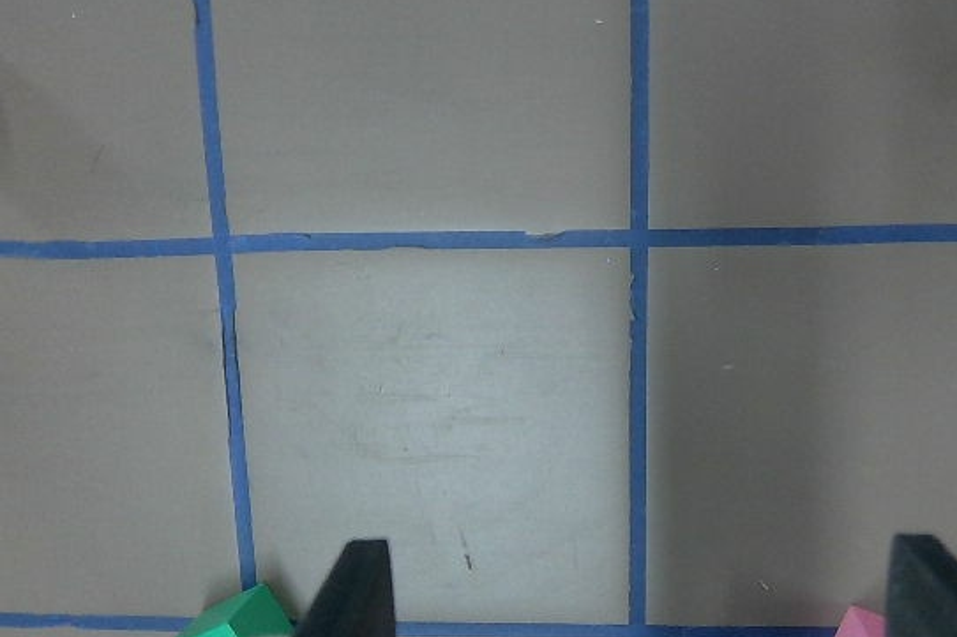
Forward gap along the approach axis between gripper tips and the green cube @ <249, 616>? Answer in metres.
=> about 0.293 metres
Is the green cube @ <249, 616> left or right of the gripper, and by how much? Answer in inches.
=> 8.4 inches left
